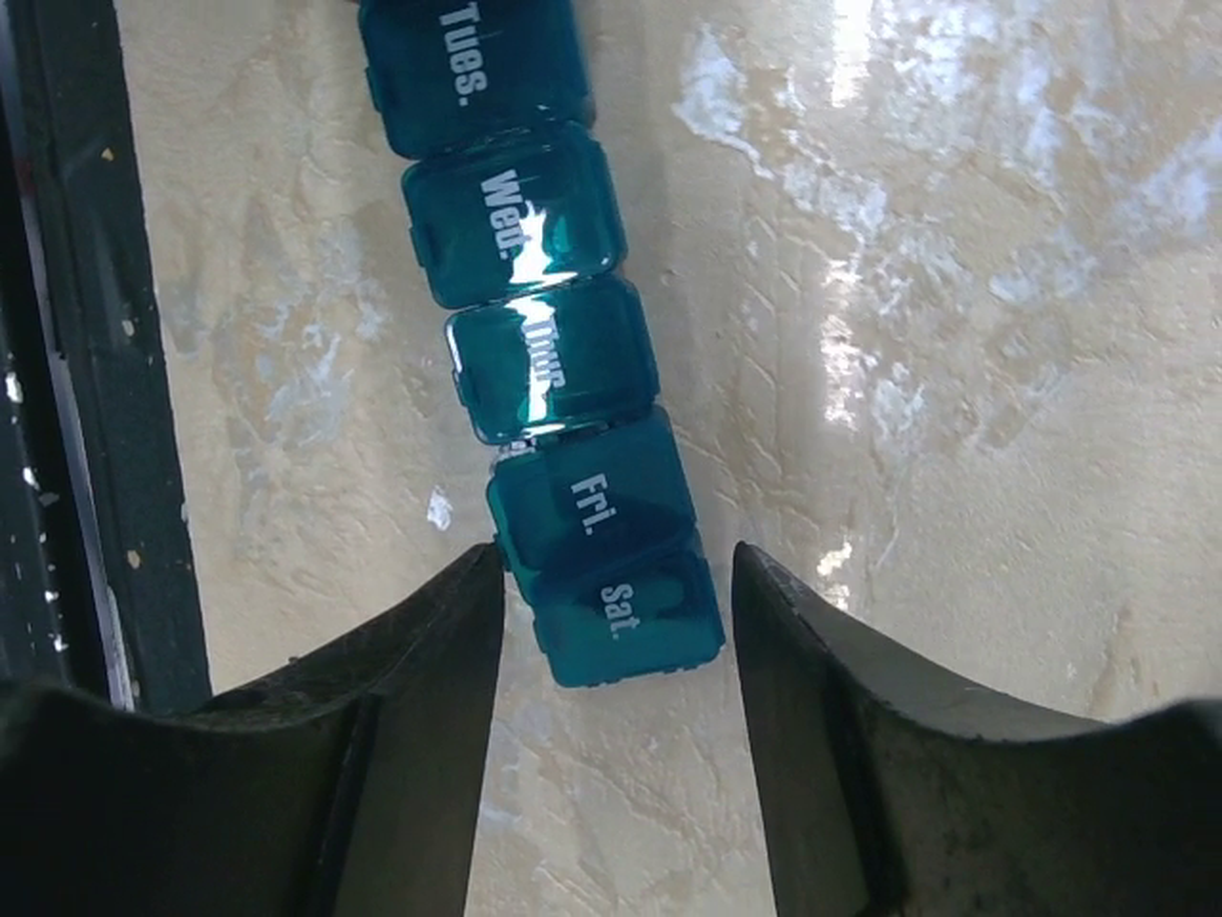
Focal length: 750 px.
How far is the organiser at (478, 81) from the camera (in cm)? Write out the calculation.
Actual size: about 3.9 cm
Edges: (451, 352), (640, 306)
Size in pixels = sqrt((640 - 451)^2 + (352 - 306)^2) = 195 px
Depth = focal length * actual size / size in pixels = 750 * 3.9 / 195 = 15.0 cm
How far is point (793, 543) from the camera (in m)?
0.18
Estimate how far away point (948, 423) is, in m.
0.17
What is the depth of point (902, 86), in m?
0.16
